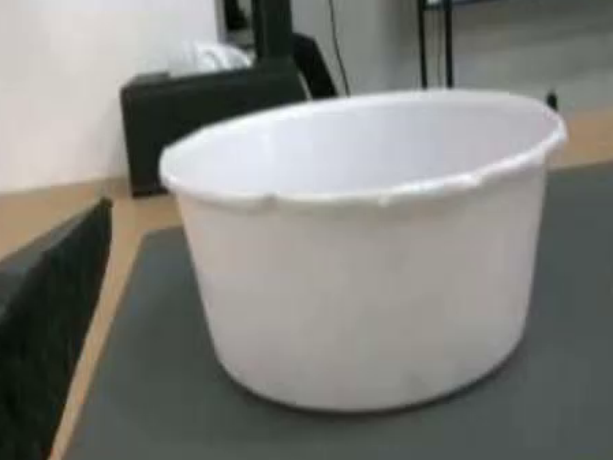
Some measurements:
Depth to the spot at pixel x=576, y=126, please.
80.7 cm
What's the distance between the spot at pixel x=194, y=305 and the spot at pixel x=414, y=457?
22.0 cm
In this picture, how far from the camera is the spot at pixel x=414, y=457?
30.6 cm
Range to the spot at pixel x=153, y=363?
41.2 cm
